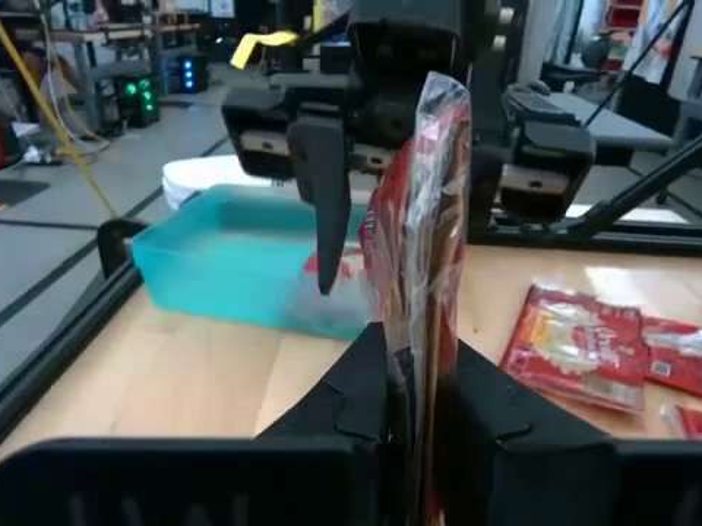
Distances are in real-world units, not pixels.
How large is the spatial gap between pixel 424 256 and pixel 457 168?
0.017 m

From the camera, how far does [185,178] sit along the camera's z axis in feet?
4.597

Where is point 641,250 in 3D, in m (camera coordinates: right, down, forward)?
(0.370, -0.016, 0.594)

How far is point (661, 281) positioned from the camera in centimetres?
53.4

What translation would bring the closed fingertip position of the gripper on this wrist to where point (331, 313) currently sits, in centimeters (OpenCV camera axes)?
(-2.8, 2.1, 27.6)

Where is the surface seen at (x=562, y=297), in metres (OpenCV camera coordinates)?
(0.213, 0.035, 0.473)

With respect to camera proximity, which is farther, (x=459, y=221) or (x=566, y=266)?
(x=566, y=266)

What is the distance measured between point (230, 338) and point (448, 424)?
360 mm

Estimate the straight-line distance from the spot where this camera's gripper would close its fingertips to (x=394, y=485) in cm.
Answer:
3.7

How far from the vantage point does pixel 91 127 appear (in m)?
3.819

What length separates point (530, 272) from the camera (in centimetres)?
54.3

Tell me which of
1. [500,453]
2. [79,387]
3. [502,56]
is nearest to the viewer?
[500,453]

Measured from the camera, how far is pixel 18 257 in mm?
2218

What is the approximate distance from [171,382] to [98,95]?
423.4cm

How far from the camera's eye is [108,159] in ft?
11.655

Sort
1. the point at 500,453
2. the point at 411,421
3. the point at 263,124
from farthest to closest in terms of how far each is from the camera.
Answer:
the point at 263,124 > the point at 411,421 > the point at 500,453

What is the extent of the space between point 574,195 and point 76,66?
432.6 cm

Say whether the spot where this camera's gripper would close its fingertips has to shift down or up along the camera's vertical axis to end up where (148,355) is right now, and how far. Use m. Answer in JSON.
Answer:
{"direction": "down", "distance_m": 0.055}

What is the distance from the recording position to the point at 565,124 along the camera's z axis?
0.216 m

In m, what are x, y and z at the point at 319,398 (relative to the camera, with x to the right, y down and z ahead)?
(-0.005, 0.020, 0.070)

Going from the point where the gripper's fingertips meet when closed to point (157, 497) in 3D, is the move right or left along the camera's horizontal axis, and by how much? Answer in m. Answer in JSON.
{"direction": "left", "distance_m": 0.027}

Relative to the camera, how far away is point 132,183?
313.4 centimetres

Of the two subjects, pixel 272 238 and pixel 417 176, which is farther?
pixel 272 238

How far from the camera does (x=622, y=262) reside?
0.576 metres

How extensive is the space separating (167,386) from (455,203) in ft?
1.083

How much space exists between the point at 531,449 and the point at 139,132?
15.833 feet

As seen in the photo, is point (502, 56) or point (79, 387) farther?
point (79, 387)
